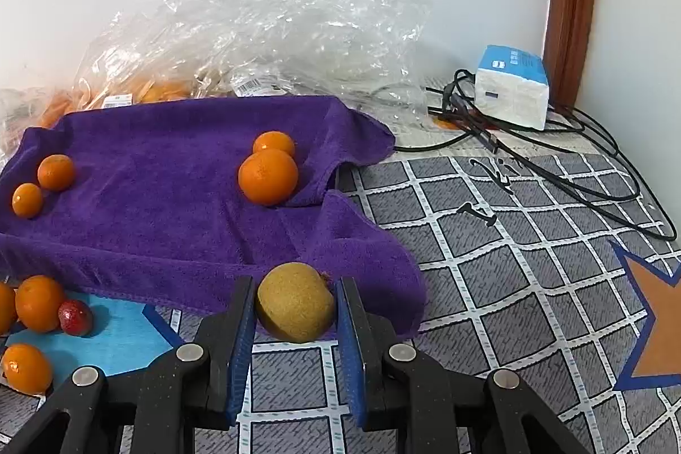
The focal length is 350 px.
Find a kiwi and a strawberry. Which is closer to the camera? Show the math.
Kiwi: pixel (296, 309), depth ≈ 10.2 cm
Strawberry: pixel (74, 316), depth ≈ 16.9 cm
Compare the depths: 10.2 < 16.9
Closer to the camera: kiwi
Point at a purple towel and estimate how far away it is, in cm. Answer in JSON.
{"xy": [154, 199], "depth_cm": 26.7}
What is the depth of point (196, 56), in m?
0.39
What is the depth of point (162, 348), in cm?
17.2
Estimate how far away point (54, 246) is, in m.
0.18
